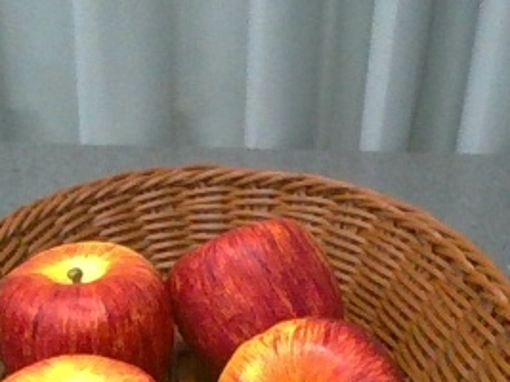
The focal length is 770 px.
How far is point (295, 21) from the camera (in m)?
0.61
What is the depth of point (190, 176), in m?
0.41
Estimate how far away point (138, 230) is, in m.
0.41
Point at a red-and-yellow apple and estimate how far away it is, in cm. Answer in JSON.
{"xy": [262, 274], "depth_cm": 29.5}
